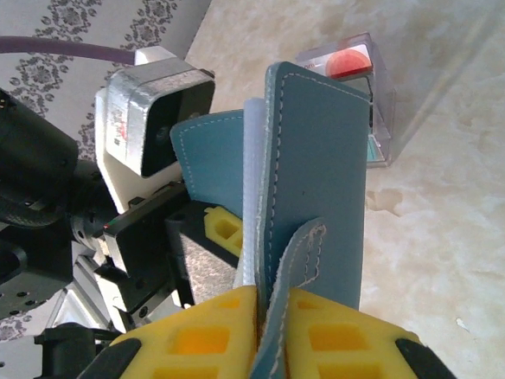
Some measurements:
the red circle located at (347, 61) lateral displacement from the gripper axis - right: 8.5 cm
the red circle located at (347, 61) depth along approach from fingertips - 30.5 cm
